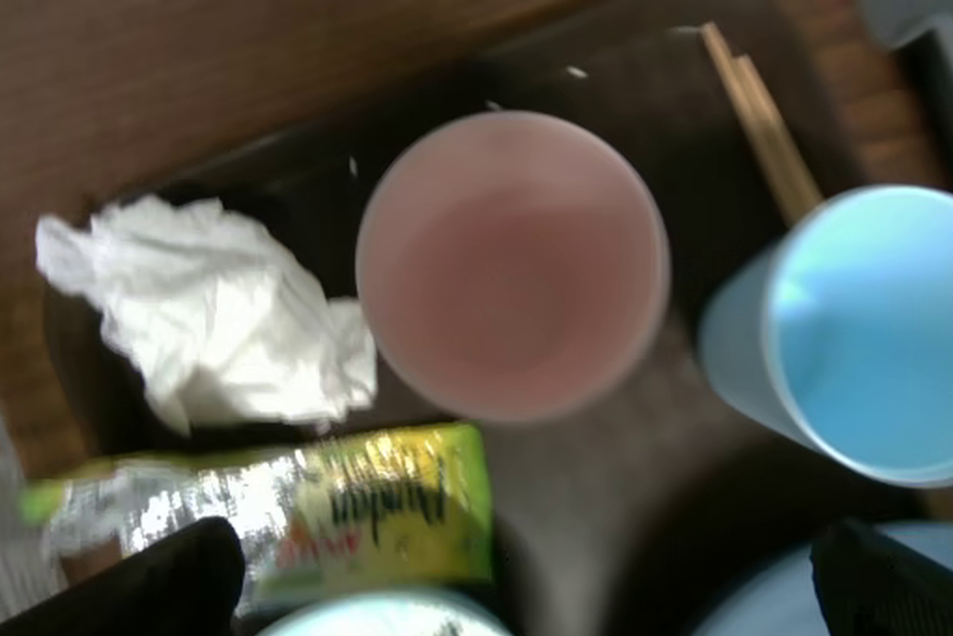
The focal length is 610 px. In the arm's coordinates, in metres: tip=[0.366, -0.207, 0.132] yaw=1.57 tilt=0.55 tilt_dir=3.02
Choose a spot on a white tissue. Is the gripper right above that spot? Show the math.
White tissue: at (249, 352)
Where the gripper would land: (503, 460)
Gap right in the picture: about -0.086 m
Gap up in the picture: about 0.038 m
Picture right, in the arm's axes = (cos(yaw), sin(yaw)) = (cos(1.57), sin(1.57)) = (0.001, 1.000)
Picture up, in the arm's axes = (-sin(yaw), cos(yaw)) = (-1.000, 0.001)
Move = gap right * picture right + gap up * picture up = -0.086 * (0.001, 1.000) + 0.038 * (-1.000, 0.001) = (-0.038, -0.086) m
Target = tip + move = (0.366, -0.207) + (-0.038, -0.086) = (0.328, -0.293) m
Distance to move = sqrt((-0.038)^2 + (-0.086)^2) = 0.094 m
Lined up (within 0.02 m)? 0.094 >= 0.02, so no
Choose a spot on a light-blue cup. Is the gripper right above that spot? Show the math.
Light-blue cup: at (879, 330)
Where the gripper would land: (503, 460)
Gap right in the picture: about 0.123 m
Gap up in the picture: about 0.046 m
Picture right, in the arm's axes = (cos(yaw), sin(yaw)) = (cos(1.57), sin(1.57)) = (0.001, 1.000)
Picture up, in the arm's axes = (-sin(yaw), cos(yaw)) = (-1.000, 0.001)
Move = gap right * picture right + gap up * picture up = 0.123 * (0.001, 1.000) + 0.046 * (-1.000, 0.001) = (-0.046, 0.123) m
Target = tip + move = (0.366, -0.207) + (-0.046, 0.123) = (0.320, -0.084) m
Distance to move = sqrt((-0.046)^2 + 0.123^2) = 0.131 m
Lined up (within 0.02 m)? 0.131 >= 0.02, so no
